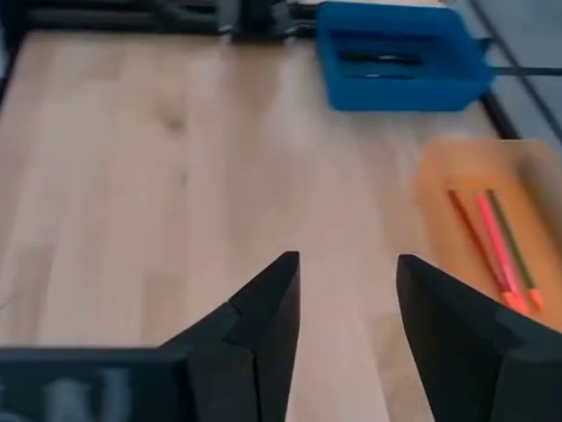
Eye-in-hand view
camera proximity the spot at (134, 136) vs the spot at (184, 314)	The spot at (184, 314)
the spot at (283, 106) camera depth	569 millimetres
the spot at (175, 269) range from camera	427 millimetres
the spot at (134, 136) / the spot at (184, 314) distance	250 millimetres
the spot at (283, 106) to the spot at (175, 269) dist	288 millimetres
the spot at (33, 74)–the spot at (149, 260) distance	340 millimetres
z offset the spot at (492, 49) from the spot at (149, 260)	1754 millimetres
